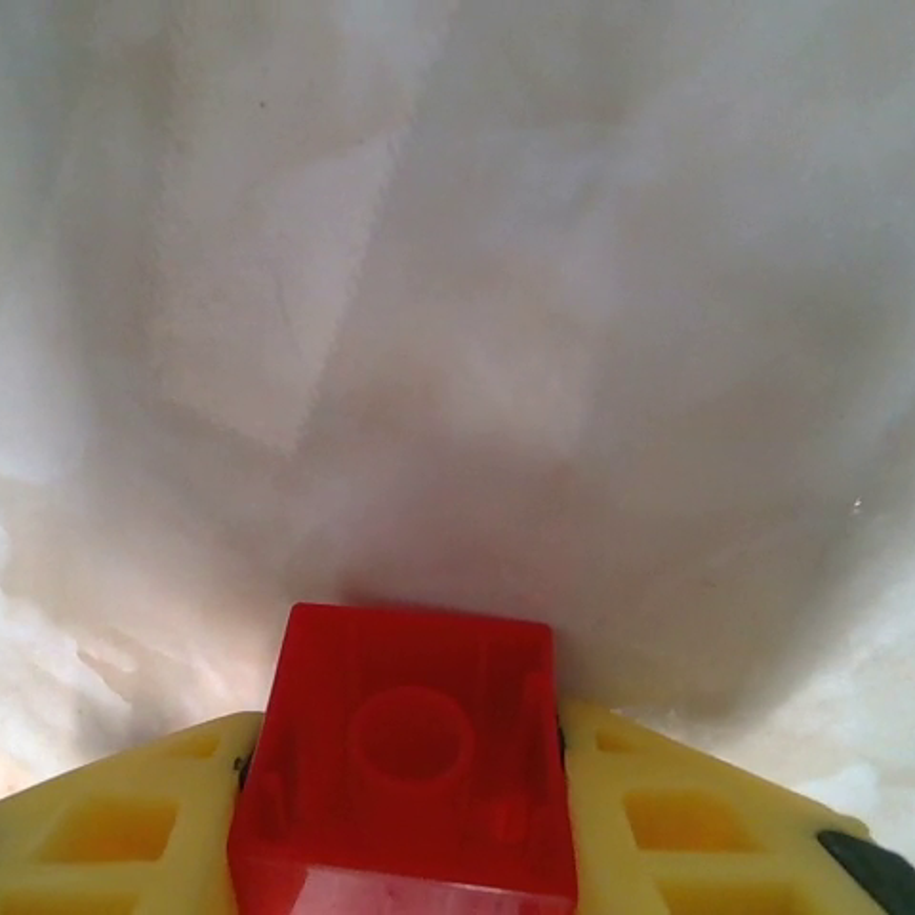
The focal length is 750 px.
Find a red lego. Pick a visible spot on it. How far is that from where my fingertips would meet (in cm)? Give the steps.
Where the fingertips would meet: at (401, 748), depth ≈ 9.3 cm
Red lego: at (406, 786), depth ≈ 6.9 cm
Forward = object depth - fingertip depth = 6.9 - 9.3 = -2.4 cm
Right of the fingertips ≈ 0.0 cm
Down from the fingertips ≈ -0.6 cm
Total distance = √(forward² + right² + down²) = √((-2.4)² + 0.0² + (-0.6)²) = 2.5 cm
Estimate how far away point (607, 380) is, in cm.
7.0
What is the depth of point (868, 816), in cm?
8.9
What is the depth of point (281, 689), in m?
0.078
